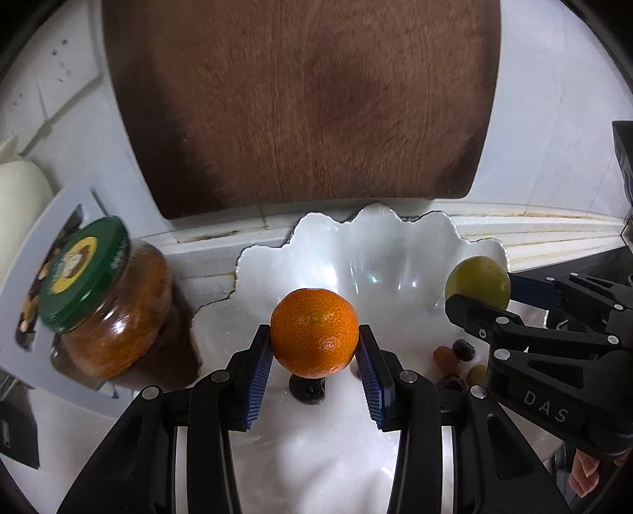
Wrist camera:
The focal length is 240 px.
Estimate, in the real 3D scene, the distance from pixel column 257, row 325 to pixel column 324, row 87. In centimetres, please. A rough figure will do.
around 17 centimetres
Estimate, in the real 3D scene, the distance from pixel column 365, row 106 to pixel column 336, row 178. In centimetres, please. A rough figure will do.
around 6 centimetres
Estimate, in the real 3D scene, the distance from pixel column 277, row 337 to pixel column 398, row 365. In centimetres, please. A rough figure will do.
around 5 centimetres
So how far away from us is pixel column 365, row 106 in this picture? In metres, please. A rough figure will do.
around 0.13 metres
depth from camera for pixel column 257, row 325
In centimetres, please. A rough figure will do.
around 18 centimetres
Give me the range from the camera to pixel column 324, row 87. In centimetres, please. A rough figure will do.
around 12 centimetres
